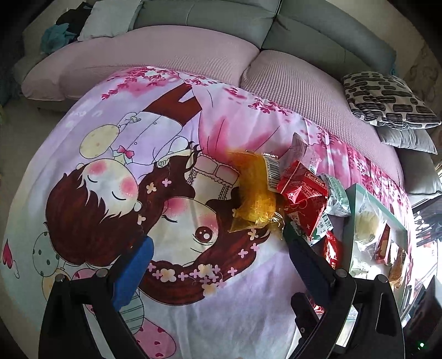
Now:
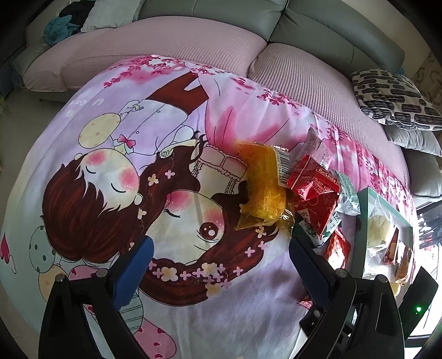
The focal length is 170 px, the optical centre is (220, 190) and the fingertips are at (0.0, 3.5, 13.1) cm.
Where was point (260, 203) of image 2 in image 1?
[252, 206]
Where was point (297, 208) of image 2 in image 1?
[287, 211]
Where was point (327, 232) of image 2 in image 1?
[317, 233]
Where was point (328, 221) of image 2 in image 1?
[316, 223]
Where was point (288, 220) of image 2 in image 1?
[278, 222]
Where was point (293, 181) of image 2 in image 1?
[283, 186]
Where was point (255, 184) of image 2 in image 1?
[247, 189]
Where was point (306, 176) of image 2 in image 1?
[295, 181]
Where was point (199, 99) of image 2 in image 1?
[192, 110]
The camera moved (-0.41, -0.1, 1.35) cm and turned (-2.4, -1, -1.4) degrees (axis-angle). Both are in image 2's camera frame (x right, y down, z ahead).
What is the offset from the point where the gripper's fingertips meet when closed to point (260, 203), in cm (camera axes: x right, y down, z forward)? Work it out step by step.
Match in image 1: (252, 206)
Lens distortion: small
Corrected for the turn = (252, 206) rotated by (2.4, 1, 1.4) degrees = (255, 200)
Shift in x = 255 - 260 = -5 px, too small to triangulate
Estimated depth ≈ 16.0 cm
Right of the camera = (x - centre x) × depth / focal length = (260 - 220) × 16.0 / 170 = 3.8 cm
Down from the camera = (y - centre y) × depth / focal length = (203 - 190) × 16.0 / 170 = 1.2 cm
From the fingertips = (right, down, depth) - fingertips = (3.8, 1.2, 16.0) - (0.0, 3.5, 13.1) = (3.8, -2.3, 2.9) cm
If I closed now, would that point be between the fingertips? no
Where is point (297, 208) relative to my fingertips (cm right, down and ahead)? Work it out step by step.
Match in image 1: (287, 211)
Lens distortion: small
Corrected for the turn = (287, 211) rotated by (2.4, 1, 1.4) degrees = (290, 206)
Shift in x = 290 - 297 = -7 px, too small to triangulate
Estimated depth ≈ 17.1 cm
Right of the camera ≈ 8.4 cm
Down from the camera ≈ 2.0 cm
From the fingertips = (right, down, depth) - fingertips = (8.4, 2.0, 17.1) - (0.0, 3.5, 13.1) = (8.4, -1.5, 4.0) cm
If I closed now, would that point be between the fingertips? no
